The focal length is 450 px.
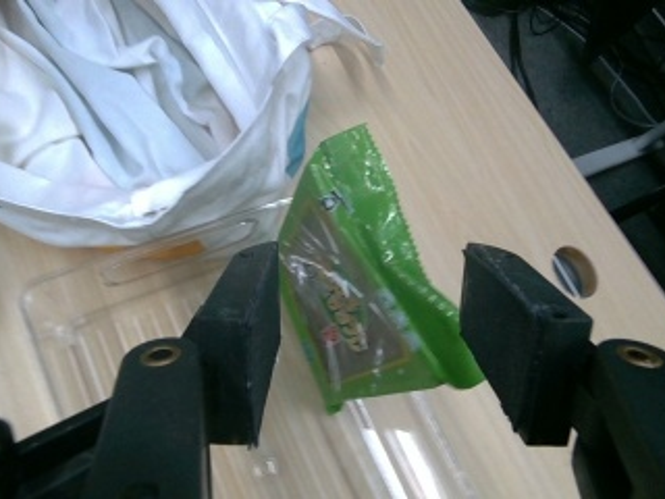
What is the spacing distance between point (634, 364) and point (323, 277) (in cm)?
16.5

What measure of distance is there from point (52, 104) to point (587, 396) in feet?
1.12

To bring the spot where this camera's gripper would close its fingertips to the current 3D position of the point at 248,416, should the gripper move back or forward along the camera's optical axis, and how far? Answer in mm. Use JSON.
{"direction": "back", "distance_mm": 38}

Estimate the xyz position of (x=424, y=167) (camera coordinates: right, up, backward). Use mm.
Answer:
(80, 71, -393)

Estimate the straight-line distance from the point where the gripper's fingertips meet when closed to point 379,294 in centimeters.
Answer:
7.2

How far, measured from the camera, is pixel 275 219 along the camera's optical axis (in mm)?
308

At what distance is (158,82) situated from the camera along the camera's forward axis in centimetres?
32.4

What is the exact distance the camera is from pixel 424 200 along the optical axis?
0.38m

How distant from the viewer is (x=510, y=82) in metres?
0.47

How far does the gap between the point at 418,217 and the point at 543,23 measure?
1.60 metres

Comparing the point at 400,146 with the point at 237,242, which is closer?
the point at 237,242

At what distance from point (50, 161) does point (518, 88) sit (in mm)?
434

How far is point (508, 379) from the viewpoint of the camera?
8.2 cm

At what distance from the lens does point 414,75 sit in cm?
43.1

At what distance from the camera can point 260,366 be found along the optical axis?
0.08m

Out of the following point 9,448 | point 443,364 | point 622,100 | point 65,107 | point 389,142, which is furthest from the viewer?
point 622,100

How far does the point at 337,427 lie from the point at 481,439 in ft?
0.35

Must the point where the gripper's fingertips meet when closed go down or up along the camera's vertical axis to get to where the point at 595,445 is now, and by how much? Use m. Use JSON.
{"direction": "down", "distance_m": 0.021}

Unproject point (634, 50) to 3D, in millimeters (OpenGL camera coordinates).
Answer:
(1117, 733, -1654)

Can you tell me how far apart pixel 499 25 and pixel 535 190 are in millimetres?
1354

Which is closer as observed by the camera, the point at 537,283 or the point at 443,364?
the point at 537,283

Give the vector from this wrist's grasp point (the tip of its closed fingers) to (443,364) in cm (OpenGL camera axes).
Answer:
(3.3, -3.5, -5.9)

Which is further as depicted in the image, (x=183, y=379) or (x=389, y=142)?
(x=389, y=142)

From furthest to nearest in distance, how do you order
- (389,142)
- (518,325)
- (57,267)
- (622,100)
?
(622,100) → (389,142) → (57,267) → (518,325)

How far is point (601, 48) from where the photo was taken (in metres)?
1.39

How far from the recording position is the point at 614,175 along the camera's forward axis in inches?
55.22

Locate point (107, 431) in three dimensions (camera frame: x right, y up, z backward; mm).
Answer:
(-27, -22, -53)
